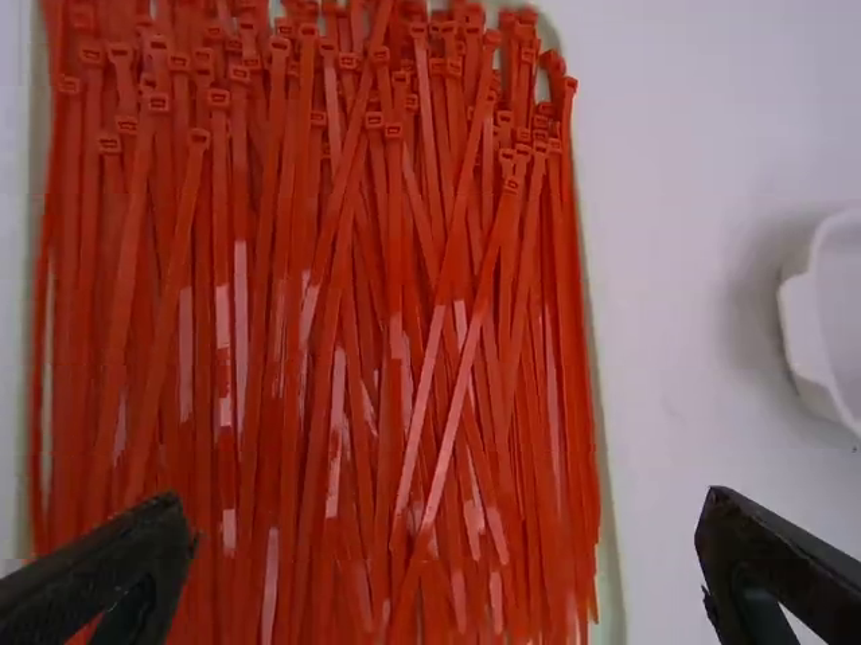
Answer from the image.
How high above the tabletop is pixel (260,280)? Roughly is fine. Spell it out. Two centimetres.
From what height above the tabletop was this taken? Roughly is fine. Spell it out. Twenty-six centimetres.
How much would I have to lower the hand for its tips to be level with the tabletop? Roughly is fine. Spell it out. Sixteen centimetres.
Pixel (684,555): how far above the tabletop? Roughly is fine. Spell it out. Zero centimetres.
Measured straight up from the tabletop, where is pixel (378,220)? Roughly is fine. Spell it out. Two centimetres.
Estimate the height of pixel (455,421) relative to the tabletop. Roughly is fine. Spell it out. Two centimetres.
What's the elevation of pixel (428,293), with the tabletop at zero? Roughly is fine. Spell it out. Two centimetres.
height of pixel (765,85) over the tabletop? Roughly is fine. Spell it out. Zero centimetres.
